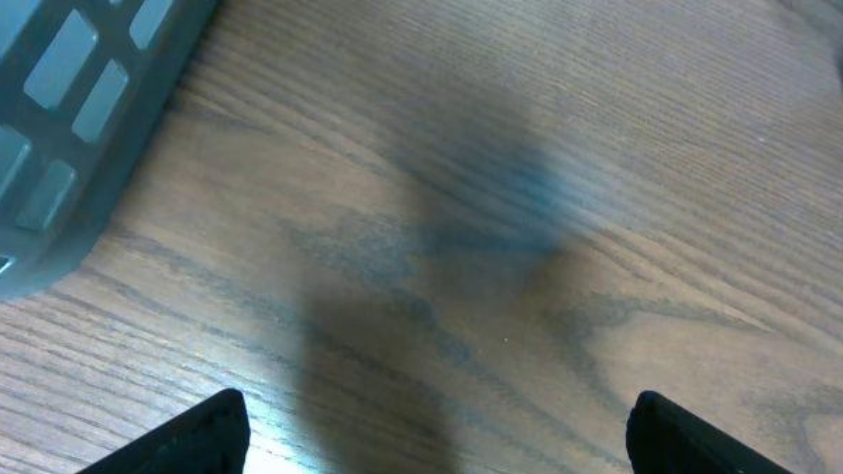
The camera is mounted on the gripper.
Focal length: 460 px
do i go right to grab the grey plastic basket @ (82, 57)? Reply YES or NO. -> NO.
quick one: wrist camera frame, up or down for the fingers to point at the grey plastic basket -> Up.
